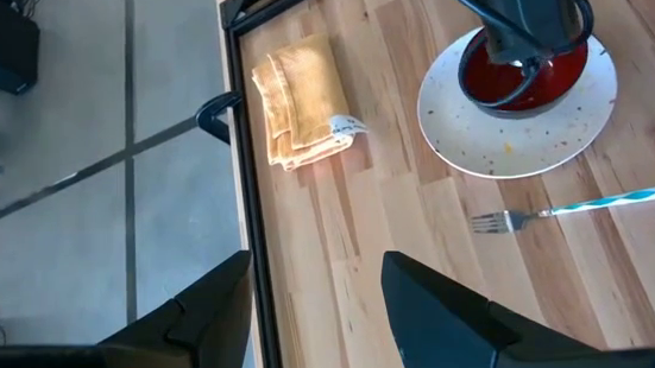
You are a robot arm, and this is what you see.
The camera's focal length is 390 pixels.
1. Of two statements, 'the red bowl at (550, 82) is left of the centre' and 'the red bowl at (550, 82) is right of the centre', which is true, the second or the first?
the second
2. To centre the red bowl at (550, 82) in the photo, should the camera be panned left or right?
right
